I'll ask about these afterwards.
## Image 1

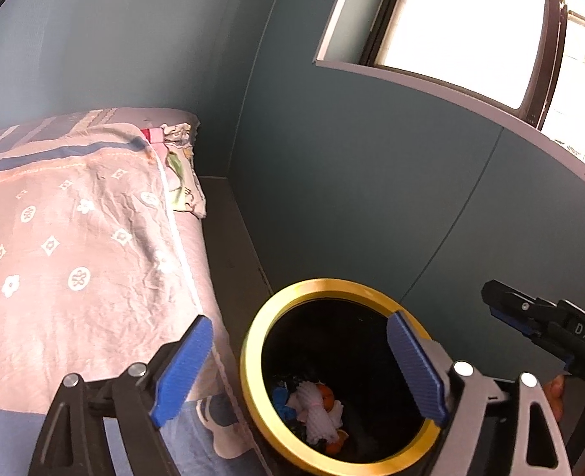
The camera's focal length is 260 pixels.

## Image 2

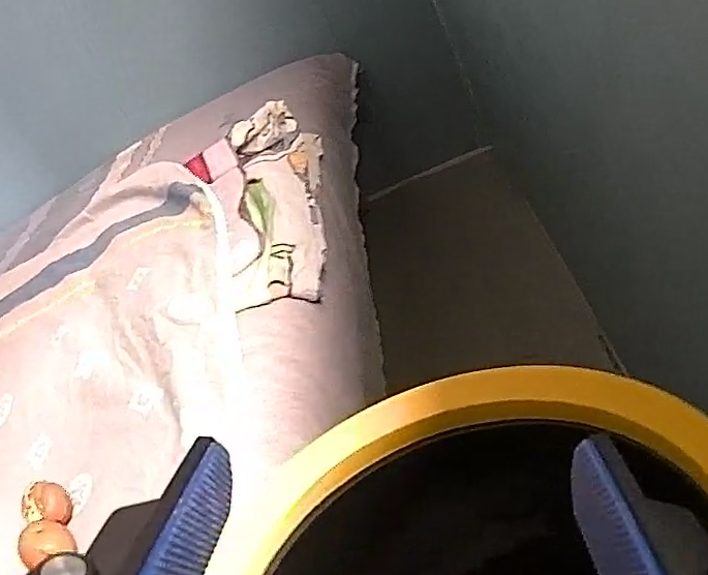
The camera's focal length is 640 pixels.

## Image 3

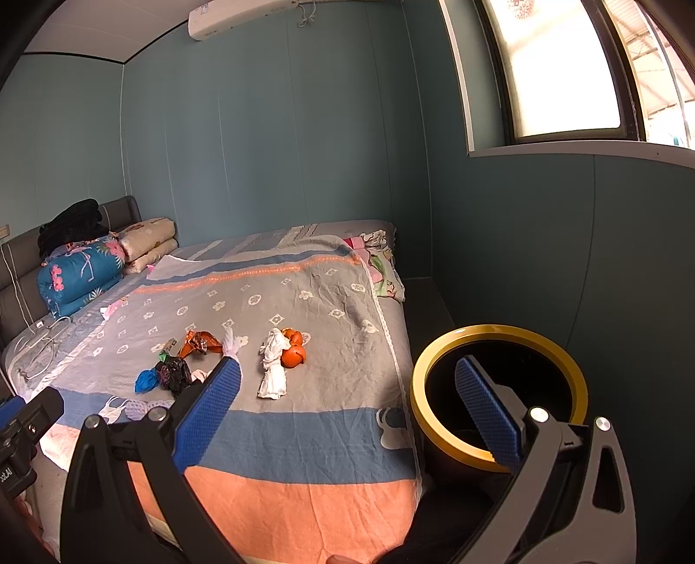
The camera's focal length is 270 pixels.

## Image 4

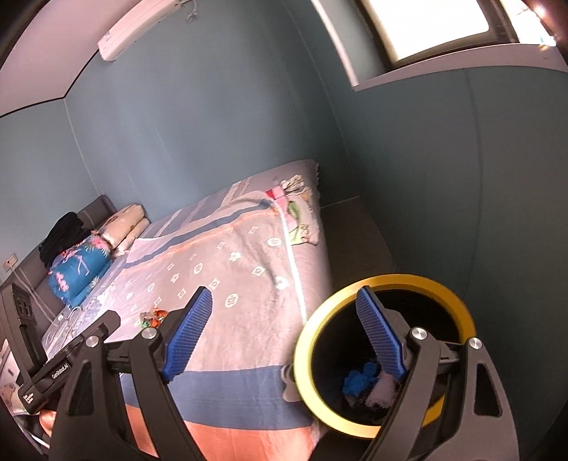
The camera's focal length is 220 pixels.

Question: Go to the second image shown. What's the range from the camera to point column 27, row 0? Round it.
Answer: Around 1.52 m

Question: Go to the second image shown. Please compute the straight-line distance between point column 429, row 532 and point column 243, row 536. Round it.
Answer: Around 0.11 m

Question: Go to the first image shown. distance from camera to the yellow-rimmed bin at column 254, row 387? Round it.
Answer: Around 0.21 m

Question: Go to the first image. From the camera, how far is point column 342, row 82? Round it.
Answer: Around 0.61 m

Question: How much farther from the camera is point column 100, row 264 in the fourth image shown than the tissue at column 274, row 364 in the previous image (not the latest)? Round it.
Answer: 0.85 m

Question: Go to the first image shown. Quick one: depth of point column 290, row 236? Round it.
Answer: Around 0.90 m

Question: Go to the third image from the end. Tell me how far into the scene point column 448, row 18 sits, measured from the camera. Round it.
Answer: Around 1.46 m

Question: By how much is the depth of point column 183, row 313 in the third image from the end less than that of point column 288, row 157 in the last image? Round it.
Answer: 1.06 m

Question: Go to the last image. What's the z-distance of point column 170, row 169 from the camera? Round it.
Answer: Around 1.83 m

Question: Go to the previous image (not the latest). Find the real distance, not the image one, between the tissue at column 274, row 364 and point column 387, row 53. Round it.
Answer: Around 1.97 m

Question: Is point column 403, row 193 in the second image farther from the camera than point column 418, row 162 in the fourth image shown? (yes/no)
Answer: Yes

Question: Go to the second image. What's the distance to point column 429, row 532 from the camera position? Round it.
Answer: Around 0.35 m

